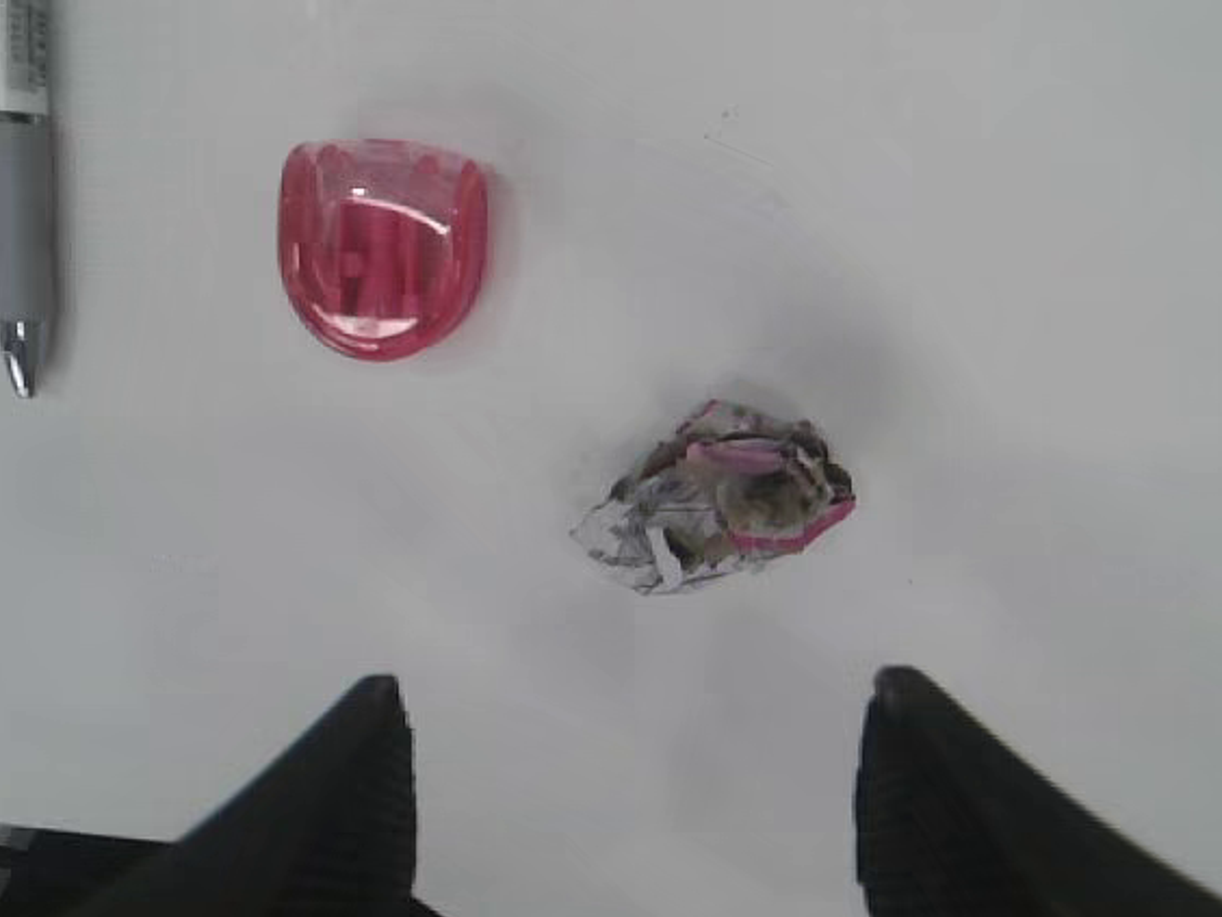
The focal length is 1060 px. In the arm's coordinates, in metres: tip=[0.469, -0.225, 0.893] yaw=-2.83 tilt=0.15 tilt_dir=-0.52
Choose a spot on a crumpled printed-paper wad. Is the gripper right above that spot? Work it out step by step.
Crumpled printed-paper wad: at (716, 495)
Spot straight below the gripper: (666, 469)
Error right in the image: about 0.010 m
Error up in the image: about -0.003 m
Image right, in the arm's axes = (cos(yaw), sin(yaw)) = (cos(-2.83), sin(-2.83)) = (-0.952, -0.307)
Image up, in the arm's axes = (-sin(yaw), cos(yaw)) = (0.307, -0.952)
Move = error right * image right + error up * image up = 0.010 * (-0.952, -0.307) + (-0.003) * (0.307, -0.952) = (-0.010, 0.000) m
New position = tip + move = (0.469, -0.225) + (-0.010, 0.000) = (0.459, -0.225) m
Length of the move = sqrt((-0.010)^2 + 0.000^2) = 0.010 m
Lined up (within 0.02 m)? 0.010 < 0.02, so yes
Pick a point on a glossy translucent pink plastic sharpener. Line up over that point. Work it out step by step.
Glossy translucent pink plastic sharpener: at (380, 243)
Spot straight below the gripper: (666, 469)
Error right in the image: about -0.053 m
Error up in the image: about 0.042 m
Image right, in the arm's axes = (cos(yaw), sin(yaw)) = (cos(-2.83), sin(-2.83)) = (-0.952, -0.307)
Image up, in the arm's axes = (-sin(yaw), cos(yaw)) = (0.307, -0.952)
Move = error right * image right + error up * image up = -0.053 * (-0.952, -0.307) + 0.042 * (0.307, -0.952) = (0.063, -0.024) m
New position = tip + move = (0.469, -0.225) + (0.063, -0.024) = (0.532, -0.249) m
Length of the move = sqrt(0.063^2 + (-0.024)^2) = 0.067 m
Lined up already (within 0.02 m)? 0.067 >= 0.02, so no
